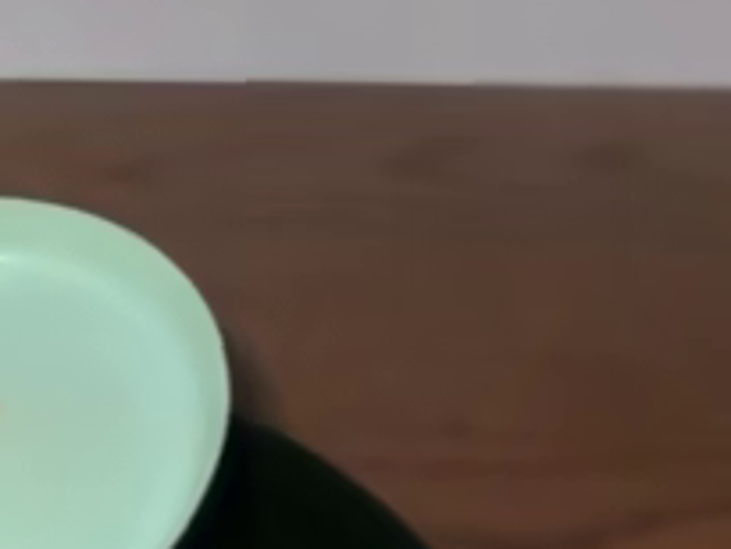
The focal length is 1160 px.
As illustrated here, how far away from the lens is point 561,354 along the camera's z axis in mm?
421

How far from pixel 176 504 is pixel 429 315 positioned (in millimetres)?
157

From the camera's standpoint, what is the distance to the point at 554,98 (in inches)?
24.00

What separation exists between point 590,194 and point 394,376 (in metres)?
0.163

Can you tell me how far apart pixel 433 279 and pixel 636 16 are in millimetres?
222

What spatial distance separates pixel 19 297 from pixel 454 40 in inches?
12.28

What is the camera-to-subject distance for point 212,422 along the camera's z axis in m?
0.320

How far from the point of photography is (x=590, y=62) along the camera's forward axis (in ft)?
2.010

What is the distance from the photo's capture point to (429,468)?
0.368m

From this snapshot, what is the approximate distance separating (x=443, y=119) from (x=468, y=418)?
9.17 inches

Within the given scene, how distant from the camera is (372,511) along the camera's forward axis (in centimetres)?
32.7

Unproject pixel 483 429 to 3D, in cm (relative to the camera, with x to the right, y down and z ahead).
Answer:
(3.7, 5.0, 38.4)

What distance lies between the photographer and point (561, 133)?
57.7 cm

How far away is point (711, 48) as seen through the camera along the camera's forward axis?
2.000ft

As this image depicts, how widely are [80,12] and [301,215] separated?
0.623 feet

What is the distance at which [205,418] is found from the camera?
325 millimetres

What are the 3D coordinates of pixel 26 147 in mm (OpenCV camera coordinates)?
(-165, -62, 548)

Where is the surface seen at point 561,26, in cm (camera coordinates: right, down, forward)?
(9.8, -12.7, 60.3)
